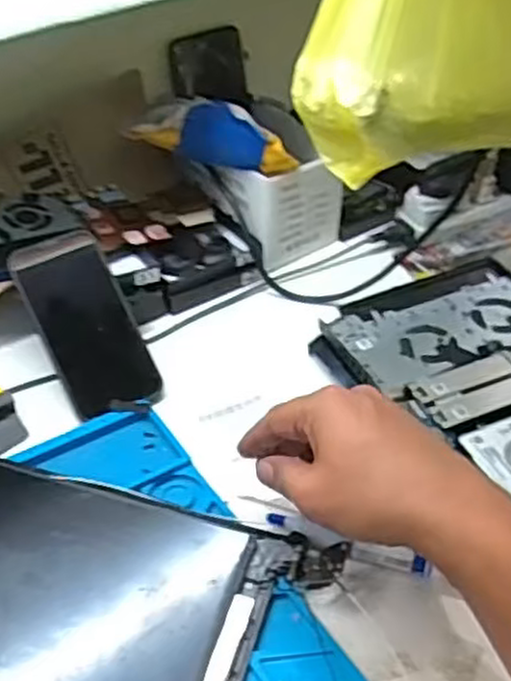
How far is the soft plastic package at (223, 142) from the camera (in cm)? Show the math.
Edges: (126, 135), (300, 163)
Real span across the view ≈ 15.0 cm
Span in pixels = √((300 - 126)² + (163 - 135)²) = 176 px
Focal length ≈ 750 px
Distance = focal length × real span / span in pixels = 750 × 15.0 / 176 = 63.9 cm
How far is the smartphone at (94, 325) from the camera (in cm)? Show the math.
Edges: (46, 240), (122, 403)
Real span across the view ≈ 14.2 cm
Span in pixels = √((122 - 46)² + (403 - 240)²) = 180 px
Distance = focal length × real span / span in pixels = 750 × 14.2 / 180 = 59.2 cm
